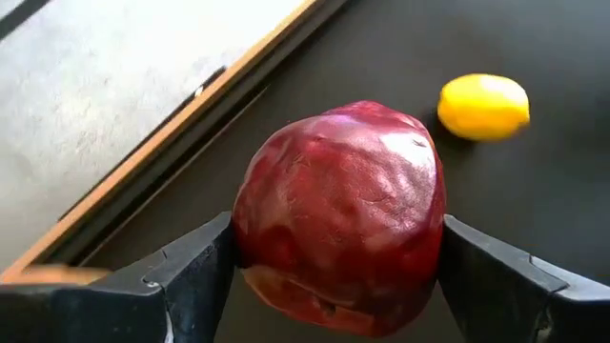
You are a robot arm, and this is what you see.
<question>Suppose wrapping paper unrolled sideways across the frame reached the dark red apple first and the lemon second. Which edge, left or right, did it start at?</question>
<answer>left</answer>
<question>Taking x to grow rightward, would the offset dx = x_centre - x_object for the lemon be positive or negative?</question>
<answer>negative</answer>
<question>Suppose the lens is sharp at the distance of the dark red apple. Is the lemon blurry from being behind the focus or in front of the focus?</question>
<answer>behind the focus</answer>
